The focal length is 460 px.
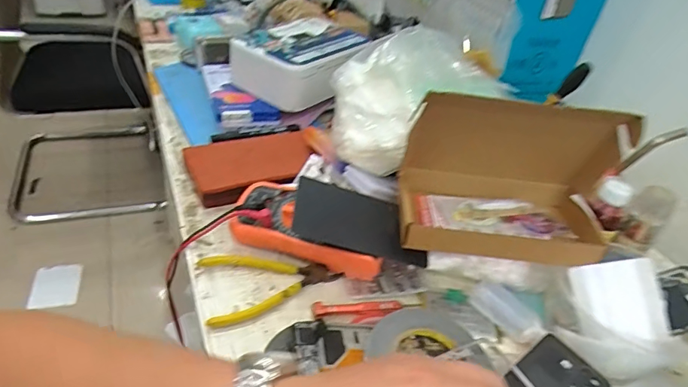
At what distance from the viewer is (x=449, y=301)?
511 millimetres

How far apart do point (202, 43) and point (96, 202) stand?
110.4 centimetres

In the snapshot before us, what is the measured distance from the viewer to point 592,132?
461 mm

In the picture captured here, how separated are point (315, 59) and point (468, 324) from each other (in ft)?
1.565

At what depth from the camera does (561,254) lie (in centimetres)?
46.3

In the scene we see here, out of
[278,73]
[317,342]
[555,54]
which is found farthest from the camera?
[555,54]

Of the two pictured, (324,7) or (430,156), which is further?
(324,7)

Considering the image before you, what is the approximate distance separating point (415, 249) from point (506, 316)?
12.5 cm

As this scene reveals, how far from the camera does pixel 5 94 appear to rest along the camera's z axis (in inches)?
55.21

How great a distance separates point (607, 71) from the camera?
852mm

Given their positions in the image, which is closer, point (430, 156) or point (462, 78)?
point (430, 156)

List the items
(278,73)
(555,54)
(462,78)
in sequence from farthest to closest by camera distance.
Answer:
(555,54), (278,73), (462,78)

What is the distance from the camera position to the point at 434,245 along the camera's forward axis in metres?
0.472

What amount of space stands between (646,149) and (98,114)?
2.153 m

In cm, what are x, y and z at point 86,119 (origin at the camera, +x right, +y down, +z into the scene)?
(-114.5, -33.0, 204.0)

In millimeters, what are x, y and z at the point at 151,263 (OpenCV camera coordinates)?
(-663, 243, 1580)

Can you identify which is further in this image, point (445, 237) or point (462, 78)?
point (462, 78)

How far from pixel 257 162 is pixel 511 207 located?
1.129 ft

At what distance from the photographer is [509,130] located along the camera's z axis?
474 mm

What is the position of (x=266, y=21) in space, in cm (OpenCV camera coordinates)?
(-16.7, -37.3, 99.4)

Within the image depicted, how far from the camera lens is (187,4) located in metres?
1.229

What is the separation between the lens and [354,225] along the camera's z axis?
19.80 inches

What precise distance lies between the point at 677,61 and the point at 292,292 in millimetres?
805
